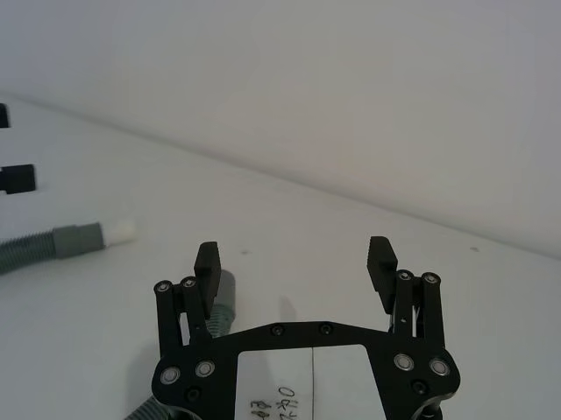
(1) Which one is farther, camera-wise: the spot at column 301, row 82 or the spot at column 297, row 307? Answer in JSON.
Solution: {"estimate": "spot at column 301, row 82"}
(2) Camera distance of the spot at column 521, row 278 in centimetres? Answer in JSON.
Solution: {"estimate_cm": 37.9}
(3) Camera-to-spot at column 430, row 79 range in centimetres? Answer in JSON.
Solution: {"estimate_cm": 36.2}
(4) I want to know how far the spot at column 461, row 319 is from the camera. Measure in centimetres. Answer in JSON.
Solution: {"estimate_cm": 31.8}
